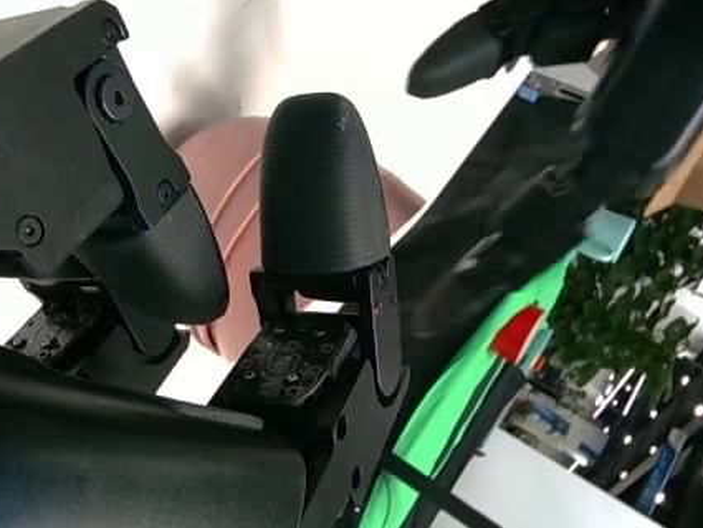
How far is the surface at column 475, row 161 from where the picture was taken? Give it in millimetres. 1011 mm.
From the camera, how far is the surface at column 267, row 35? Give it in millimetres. 342 mm.
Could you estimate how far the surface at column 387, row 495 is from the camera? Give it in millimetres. 1044 mm.
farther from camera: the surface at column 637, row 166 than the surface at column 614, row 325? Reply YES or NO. NO.
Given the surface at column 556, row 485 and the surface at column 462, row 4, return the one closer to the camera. The surface at column 462, row 4.
